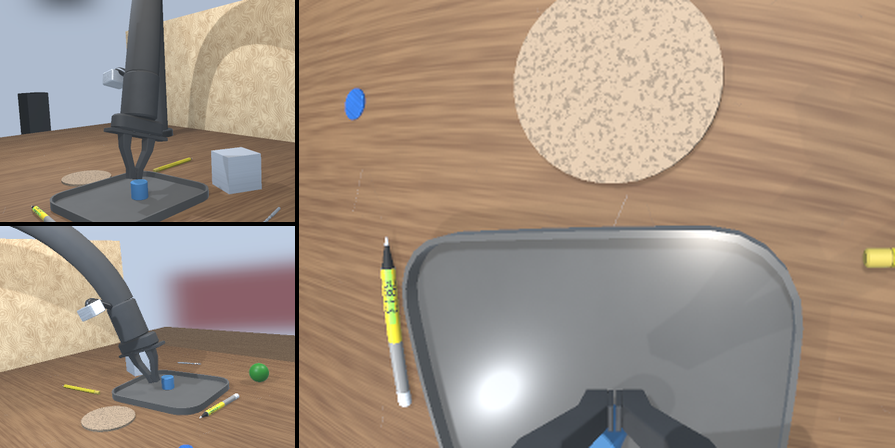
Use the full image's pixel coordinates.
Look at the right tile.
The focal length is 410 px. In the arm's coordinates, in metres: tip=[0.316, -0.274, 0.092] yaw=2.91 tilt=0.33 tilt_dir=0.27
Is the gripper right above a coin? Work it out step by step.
Coin: at (354, 104)
Spot straight below the gripper: (627, 378)
Offset right in the picture ≈ -0.177 m
Offset up in the picture ≈ 0.145 m
Picture right, in the arm's axes = (cos(yaw), sin(yaw)) = (cos(2.91), sin(2.91)) = (-0.973, 0.230)
Picture up, in the arm's axes = (-sin(yaw), cos(yaw)) = (-0.230, -0.973)
Move = offset right * picture right + offset up * picture up = -0.177 * (-0.973, 0.230) + 0.145 * (-0.230, -0.973) = (0.139, -0.182) m
Goal = tip + move = (0.316, -0.274) + (0.139, -0.182) = (0.455, -0.456) m
Distance to move = sqrt(0.139^2 + (-0.182)^2) = 0.229 m
Lined up (within 0.02 m)? 0.229 >= 0.02, so no
